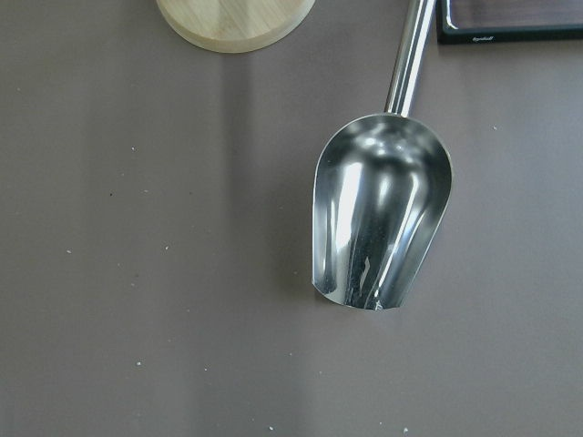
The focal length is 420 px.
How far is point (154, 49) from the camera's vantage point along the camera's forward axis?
1.228 feet

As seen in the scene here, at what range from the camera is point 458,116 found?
0.345m

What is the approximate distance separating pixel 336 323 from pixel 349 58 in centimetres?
22.1

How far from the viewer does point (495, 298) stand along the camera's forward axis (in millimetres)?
327

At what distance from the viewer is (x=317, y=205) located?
1.029 feet

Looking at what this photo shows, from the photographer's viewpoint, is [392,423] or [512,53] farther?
[512,53]

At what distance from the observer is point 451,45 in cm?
35.2

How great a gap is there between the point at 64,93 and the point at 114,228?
0.133 m

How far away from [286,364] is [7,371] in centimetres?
23.6

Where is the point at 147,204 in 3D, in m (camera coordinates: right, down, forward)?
(-0.124, -0.011, 0.358)

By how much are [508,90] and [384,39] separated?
0.361ft

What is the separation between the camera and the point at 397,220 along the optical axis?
0.316 m

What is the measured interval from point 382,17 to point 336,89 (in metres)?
0.074

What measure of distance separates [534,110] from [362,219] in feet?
0.554

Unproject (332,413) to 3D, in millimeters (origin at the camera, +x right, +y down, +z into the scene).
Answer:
(31, 153, 328)

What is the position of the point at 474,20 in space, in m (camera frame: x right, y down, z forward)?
(0.150, -0.163, 0.347)

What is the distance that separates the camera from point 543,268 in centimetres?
32.7

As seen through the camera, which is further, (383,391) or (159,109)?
(159,109)

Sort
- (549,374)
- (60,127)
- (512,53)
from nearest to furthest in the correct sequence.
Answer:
1. (549,374)
2. (512,53)
3. (60,127)

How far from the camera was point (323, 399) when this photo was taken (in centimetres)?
32.9

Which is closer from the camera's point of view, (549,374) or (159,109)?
(549,374)

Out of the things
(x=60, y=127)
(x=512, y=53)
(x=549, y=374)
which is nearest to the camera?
(x=549, y=374)

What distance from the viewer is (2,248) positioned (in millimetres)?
365
